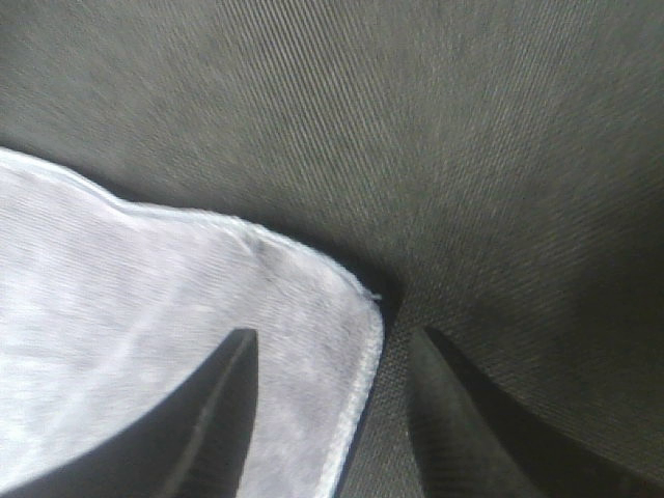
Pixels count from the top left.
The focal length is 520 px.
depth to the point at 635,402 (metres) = 0.15
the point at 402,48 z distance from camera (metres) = 0.16
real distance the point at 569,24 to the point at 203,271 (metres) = 0.14
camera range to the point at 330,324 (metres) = 0.17
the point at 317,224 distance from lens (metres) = 0.17
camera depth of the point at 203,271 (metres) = 0.18
